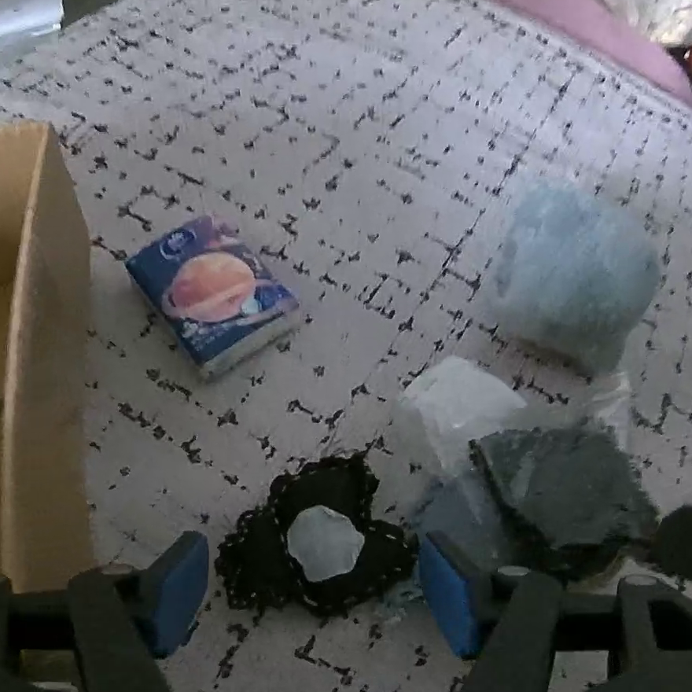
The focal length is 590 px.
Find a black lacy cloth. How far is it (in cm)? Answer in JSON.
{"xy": [315, 549], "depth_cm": 19.6}
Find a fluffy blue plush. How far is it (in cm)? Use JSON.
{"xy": [575, 274], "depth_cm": 21.4}
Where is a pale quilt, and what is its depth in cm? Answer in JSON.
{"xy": [323, 116], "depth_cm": 33.8}
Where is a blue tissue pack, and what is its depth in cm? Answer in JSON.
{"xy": [213, 297], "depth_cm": 24.2}
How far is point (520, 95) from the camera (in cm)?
37.5
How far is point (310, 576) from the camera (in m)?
0.195
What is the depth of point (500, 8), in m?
0.434
